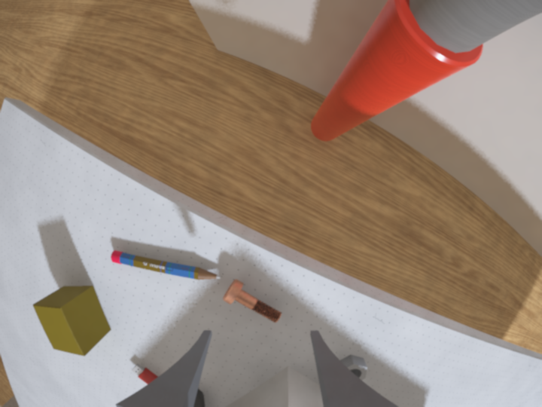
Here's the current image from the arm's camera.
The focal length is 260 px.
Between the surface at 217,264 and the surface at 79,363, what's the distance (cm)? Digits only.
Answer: 25.8
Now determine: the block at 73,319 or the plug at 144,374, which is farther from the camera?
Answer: plug
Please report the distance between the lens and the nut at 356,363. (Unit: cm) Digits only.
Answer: 18.4
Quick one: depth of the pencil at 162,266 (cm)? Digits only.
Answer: 18.0
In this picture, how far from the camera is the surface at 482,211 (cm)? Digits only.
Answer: 75.6
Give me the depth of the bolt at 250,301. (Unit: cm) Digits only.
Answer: 17.7
